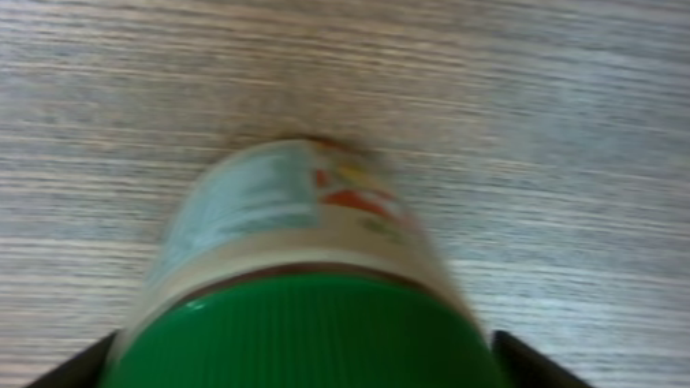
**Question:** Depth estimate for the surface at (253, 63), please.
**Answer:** Looks like 10.5 cm.

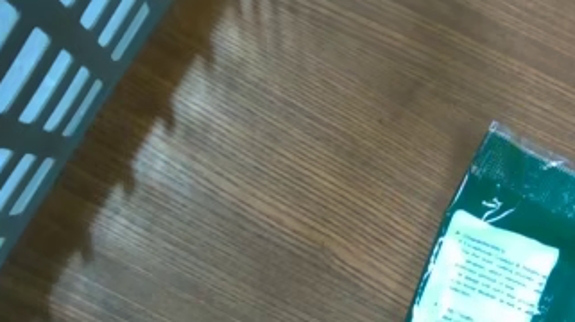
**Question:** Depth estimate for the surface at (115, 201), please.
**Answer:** Looks like 28.5 cm.

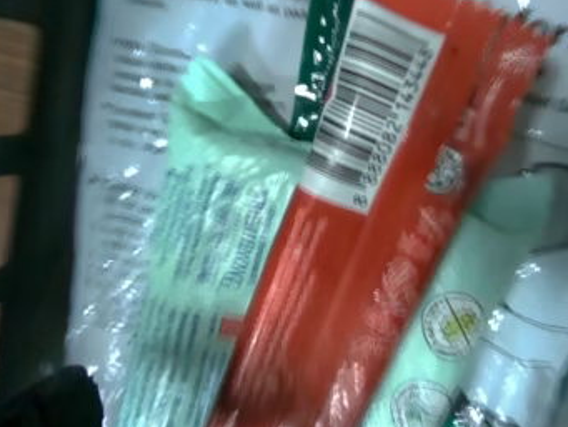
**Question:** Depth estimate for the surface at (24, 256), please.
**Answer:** Looks like 15.0 cm.

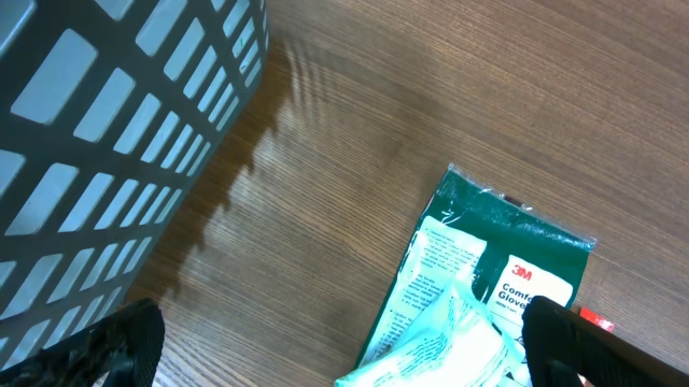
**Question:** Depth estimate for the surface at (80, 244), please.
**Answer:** Looks like 14.7 cm.

